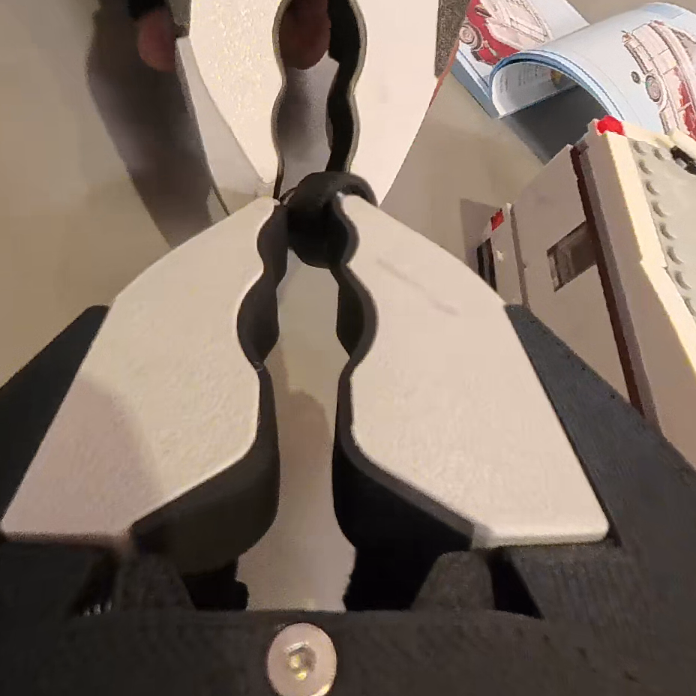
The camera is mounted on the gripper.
Query: Depth of the surface at [181, 448] from the viewer, in millimetres? Number only.
Result: 74
Query: Of the surface at [262, 2] and the surface at [76, 187], which is a longer way from the camera?
Result: surface at [76, 187]
Query: Please compute the straight-line distance between the surface at [262, 2] and the surface at [76, 187]. Answer in millimetres. Number only.
Result: 93
Query: How far are the surface at [364, 291] and the surface at [42, 508] from each other, in millimetres? Number only.
Result: 54
Query: What distance is the surface at [669, 266] from the camera at, in millimetres? Number only.
Result: 168
Query: please estimate depth for the surface at [364, 291]
Answer in millimetres. Number only.
Result: 99
